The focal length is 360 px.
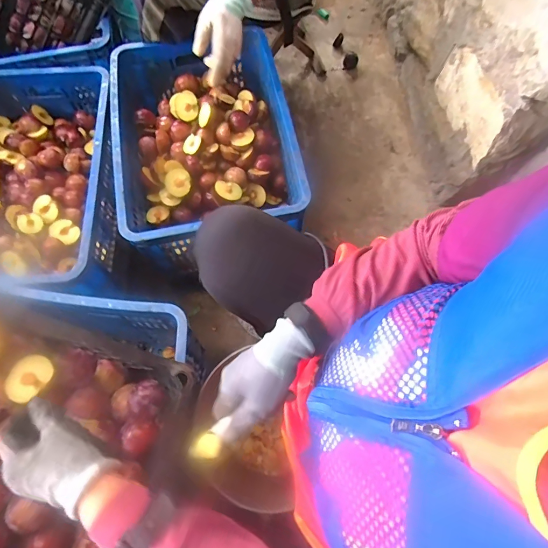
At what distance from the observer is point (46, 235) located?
77.1 cm

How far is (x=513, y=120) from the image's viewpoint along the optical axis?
2.395 feet

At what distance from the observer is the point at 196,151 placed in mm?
797

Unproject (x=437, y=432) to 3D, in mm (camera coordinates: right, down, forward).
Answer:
(102, 99, 223)

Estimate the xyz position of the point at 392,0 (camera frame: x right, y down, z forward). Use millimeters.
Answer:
(437, -1007, 1318)

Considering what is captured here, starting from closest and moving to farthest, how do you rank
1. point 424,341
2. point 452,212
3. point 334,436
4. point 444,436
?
1. point 444,436
2. point 424,341
3. point 334,436
4. point 452,212

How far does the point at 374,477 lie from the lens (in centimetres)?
26.3

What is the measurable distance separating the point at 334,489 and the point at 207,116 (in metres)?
0.766

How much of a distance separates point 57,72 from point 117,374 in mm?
736

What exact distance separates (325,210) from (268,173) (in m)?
0.265

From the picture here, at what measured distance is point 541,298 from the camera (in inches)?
8.05

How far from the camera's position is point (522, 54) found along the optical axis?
69.4 cm

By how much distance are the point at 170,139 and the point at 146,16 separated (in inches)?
10.06

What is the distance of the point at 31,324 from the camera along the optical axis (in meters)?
0.582

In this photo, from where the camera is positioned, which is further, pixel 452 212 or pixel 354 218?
pixel 354 218

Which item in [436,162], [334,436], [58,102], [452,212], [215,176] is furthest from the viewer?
[436,162]

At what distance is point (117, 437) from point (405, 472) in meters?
0.423

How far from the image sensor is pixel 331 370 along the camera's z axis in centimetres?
35.3

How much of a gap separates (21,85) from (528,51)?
1.101m

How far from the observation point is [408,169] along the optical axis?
106.4 centimetres

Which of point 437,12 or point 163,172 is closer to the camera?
point 163,172

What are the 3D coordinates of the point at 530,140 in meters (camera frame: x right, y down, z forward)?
(0.561, -0.293, 0.783)

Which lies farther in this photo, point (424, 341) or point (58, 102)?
point (58, 102)
